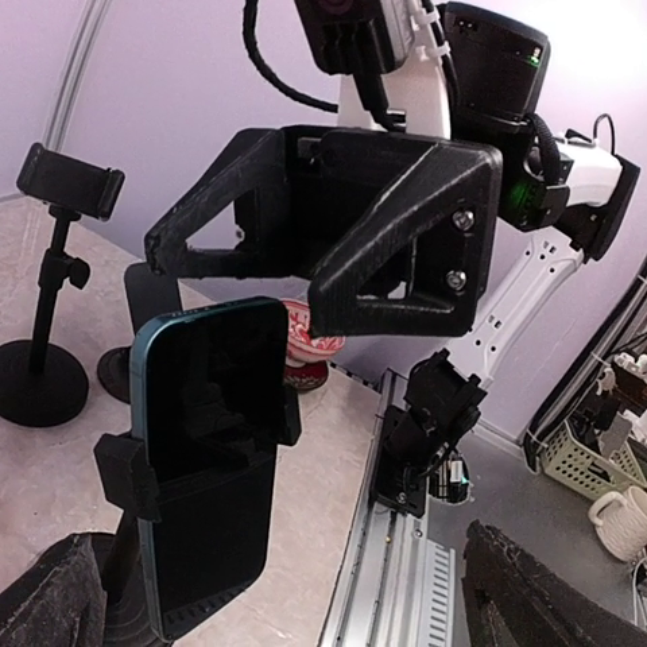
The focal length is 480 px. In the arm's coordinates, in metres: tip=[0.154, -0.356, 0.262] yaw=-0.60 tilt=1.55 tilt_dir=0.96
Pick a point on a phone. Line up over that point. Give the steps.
Phone: at (208, 364)
Where the gripper would land: below the image
Gap right in the image ≈ -0.023 m
Gap up in the image ≈ 0.071 m
Image right, in the arm's axes = (cos(yaw), sin(yaw)) = (cos(-0.60), sin(-0.60)) = (0.825, -0.565)
Image up, in the arm's axes = (-sin(yaw), cos(yaw)) = (0.565, 0.825)
Move = gap right × image right + gap up × image up = -0.023 × (0.825, -0.565) + 0.071 × (0.565, 0.825) = (0.021, 0.072) m
Target = tip + move = (0.154, -0.356) + (0.021, 0.072) = (0.175, -0.284) m
Distance to move = √(0.021² + 0.072²) = 0.075 m
Lined up already (within 0.02 m)? 0.075 ≥ 0.02, so no
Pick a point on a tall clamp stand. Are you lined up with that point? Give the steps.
Tall clamp stand: at (34, 383)
Where the gripper would land: below the image
Gap right in the image ≈ -0.153 m
Gap up in the image ≈ 0.283 m
Image right, in the arm's axes = (cos(yaw), sin(yaw)) = (cos(-0.60), sin(-0.60)) = (0.825, -0.565)
Image up, in the arm's axes = (-sin(yaw), cos(yaw)) = (0.565, 0.825)
Move = gap right × image right + gap up × image up = -0.153 × (0.825, -0.565) + 0.283 × (0.565, 0.825) = (0.034, 0.320) m
Target = tip + move = (0.154, -0.356) + (0.034, 0.320) = (0.188, -0.036) m
Distance to move = √(0.034² + 0.320²) = 0.322 m
Lined up (within 0.02 m)? 0.322 ≥ 0.02, so no
